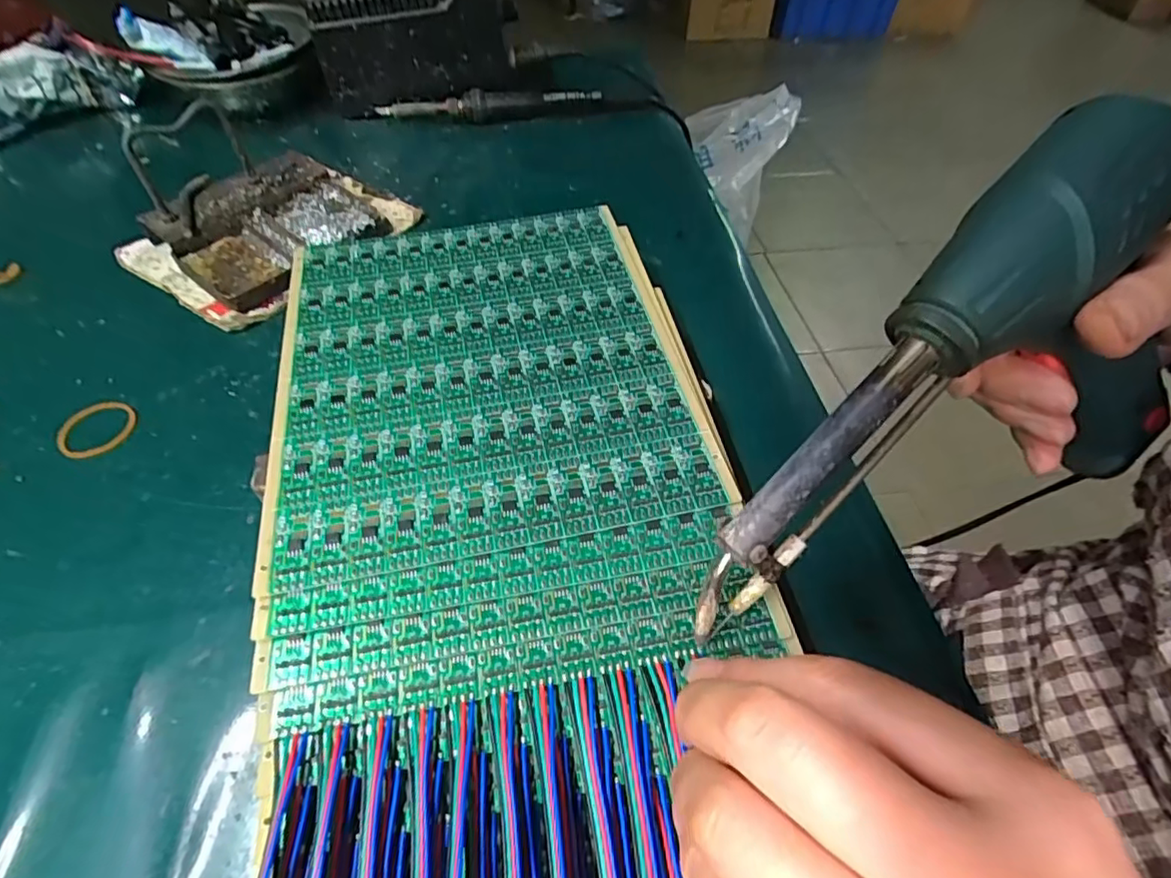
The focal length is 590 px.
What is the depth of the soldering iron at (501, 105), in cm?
47.9
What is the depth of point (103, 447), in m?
0.285
